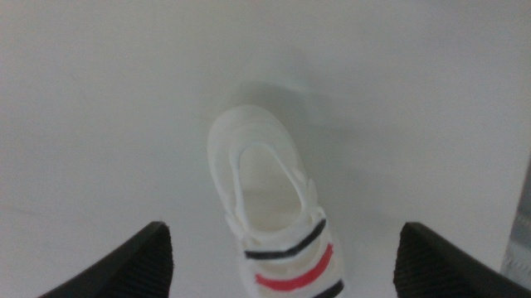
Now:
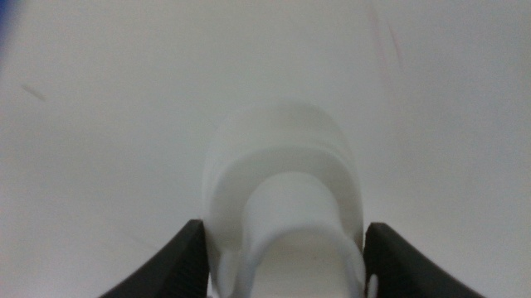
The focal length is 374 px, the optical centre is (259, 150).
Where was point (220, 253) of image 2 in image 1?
moved
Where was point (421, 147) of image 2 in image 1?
[294, 29]
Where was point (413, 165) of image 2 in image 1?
[293, 51]
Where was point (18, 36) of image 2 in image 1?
out of view
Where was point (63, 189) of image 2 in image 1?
out of view
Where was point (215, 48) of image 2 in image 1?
out of view
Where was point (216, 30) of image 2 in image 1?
out of view
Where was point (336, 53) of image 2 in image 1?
out of view
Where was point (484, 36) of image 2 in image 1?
out of view
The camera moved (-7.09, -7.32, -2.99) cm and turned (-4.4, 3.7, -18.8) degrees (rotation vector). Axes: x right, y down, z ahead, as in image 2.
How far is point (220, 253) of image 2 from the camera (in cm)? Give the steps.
Match in image 1: it moved, so can't triangulate
Depth ~ 11.0 cm
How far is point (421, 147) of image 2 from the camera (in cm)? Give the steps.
Match in image 1: (294, 29)
Lens distortion: small
Without the rotation = (294, 29) rotated by (4.4, -3.7, 18.8) degrees = (313, 12)
Shift in y = 12 - 147 = -135 px
Pixels from centre = 12 - 150 = -138 px
Depth = (focal length * move down - pixels from centre * move ahead) / shift = (374 * (-7.32) - (-138) * (-2.99)) / (-135) = (-2737.68 - 412.62) / (-135) = -3150.3 / (-135) = 23.3 cm
